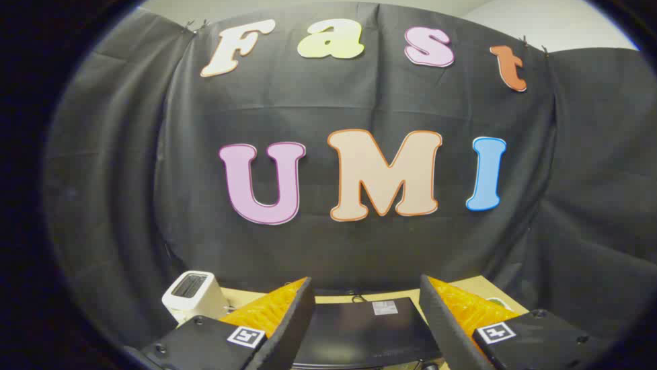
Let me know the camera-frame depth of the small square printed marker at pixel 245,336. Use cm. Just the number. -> 6.4
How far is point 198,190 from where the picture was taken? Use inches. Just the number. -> 27.8
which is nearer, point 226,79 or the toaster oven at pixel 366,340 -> toaster oven at pixel 366,340
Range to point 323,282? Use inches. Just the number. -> 28.7
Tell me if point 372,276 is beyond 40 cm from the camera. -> Yes
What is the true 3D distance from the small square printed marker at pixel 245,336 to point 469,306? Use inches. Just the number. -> 4.3
